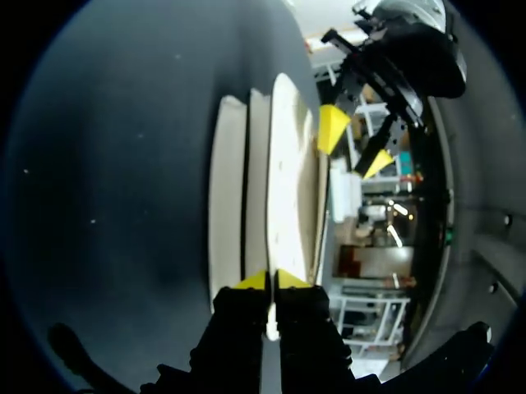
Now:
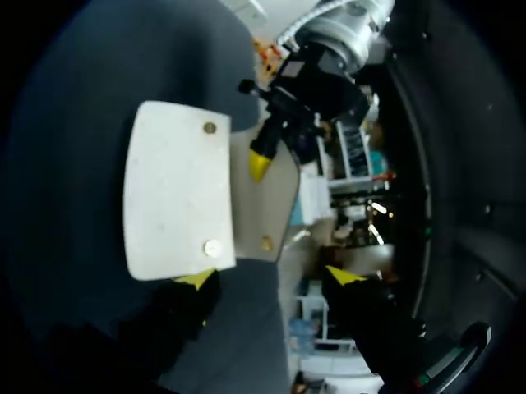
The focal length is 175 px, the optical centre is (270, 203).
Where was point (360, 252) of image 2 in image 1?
[379, 253]
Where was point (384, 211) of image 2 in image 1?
[405, 213]
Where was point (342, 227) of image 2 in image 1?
[362, 226]
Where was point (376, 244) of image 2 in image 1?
[394, 245]
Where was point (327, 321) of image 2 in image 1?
[343, 321]
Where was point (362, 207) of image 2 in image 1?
[383, 207]
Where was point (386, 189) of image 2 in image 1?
[409, 191]
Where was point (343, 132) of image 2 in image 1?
[372, 129]
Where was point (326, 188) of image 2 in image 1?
[359, 185]
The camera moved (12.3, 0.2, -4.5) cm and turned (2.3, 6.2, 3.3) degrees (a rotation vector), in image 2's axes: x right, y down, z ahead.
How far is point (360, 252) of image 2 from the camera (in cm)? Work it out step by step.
Match in image 1: (379, 253)
Lens distortion: too large to triangulate
Depth ≈ 422.5 cm
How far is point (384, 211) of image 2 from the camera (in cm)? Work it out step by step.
Match in image 1: (405, 213)
Lens distortion: too large to triangulate
Depth ≈ 388.6 cm
